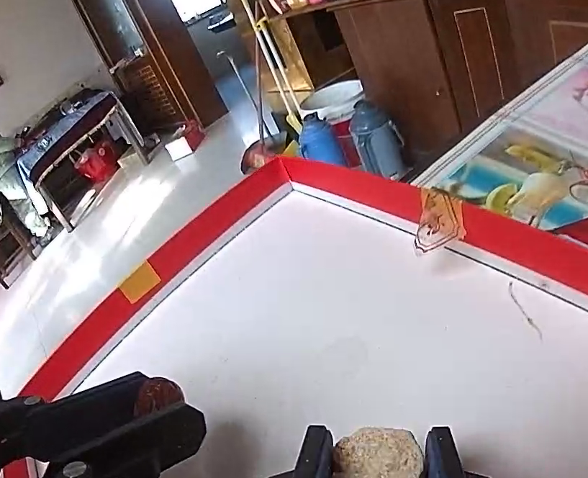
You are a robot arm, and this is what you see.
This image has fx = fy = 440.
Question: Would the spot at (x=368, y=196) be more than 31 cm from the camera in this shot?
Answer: No

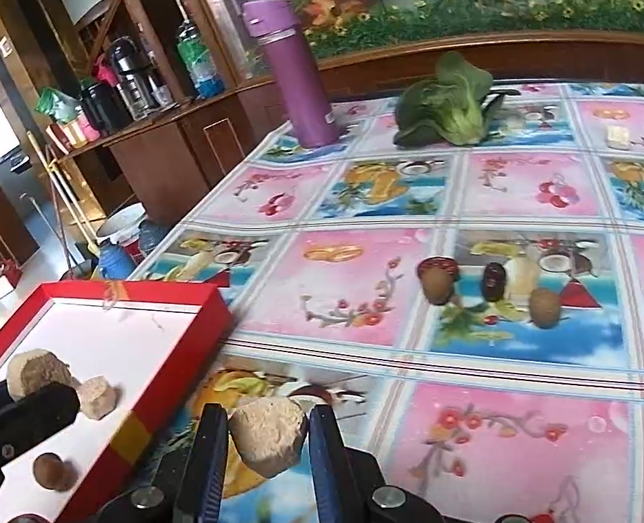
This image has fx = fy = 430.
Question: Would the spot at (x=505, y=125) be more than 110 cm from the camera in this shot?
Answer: No

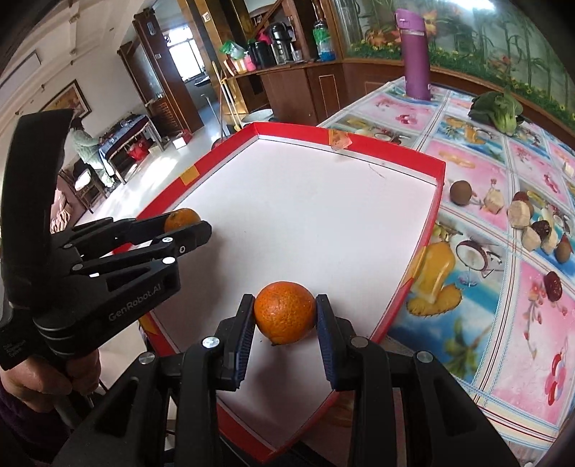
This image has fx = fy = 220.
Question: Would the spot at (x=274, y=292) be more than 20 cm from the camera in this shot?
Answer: No

